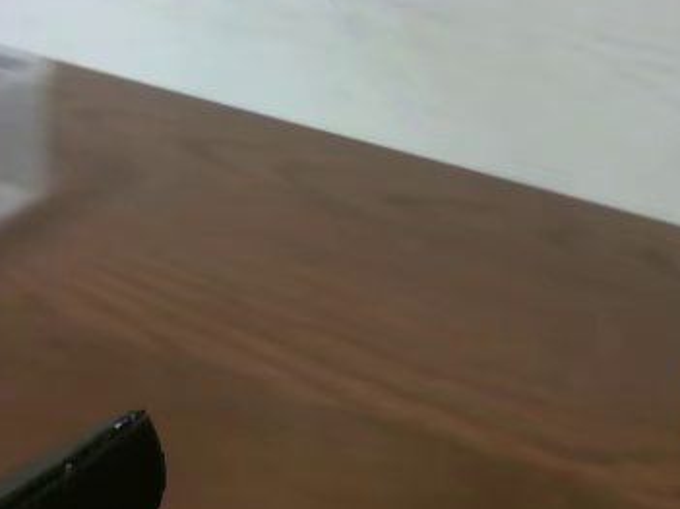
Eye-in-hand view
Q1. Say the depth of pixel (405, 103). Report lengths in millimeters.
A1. approx. 605 mm

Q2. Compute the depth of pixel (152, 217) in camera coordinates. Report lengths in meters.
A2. approx. 0.481 m

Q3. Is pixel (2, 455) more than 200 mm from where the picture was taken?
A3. yep

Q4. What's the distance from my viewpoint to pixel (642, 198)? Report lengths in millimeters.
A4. approx. 564 mm

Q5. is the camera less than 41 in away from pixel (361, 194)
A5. yep

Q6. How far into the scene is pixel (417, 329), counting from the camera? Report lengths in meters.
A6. approx. 0.398 m

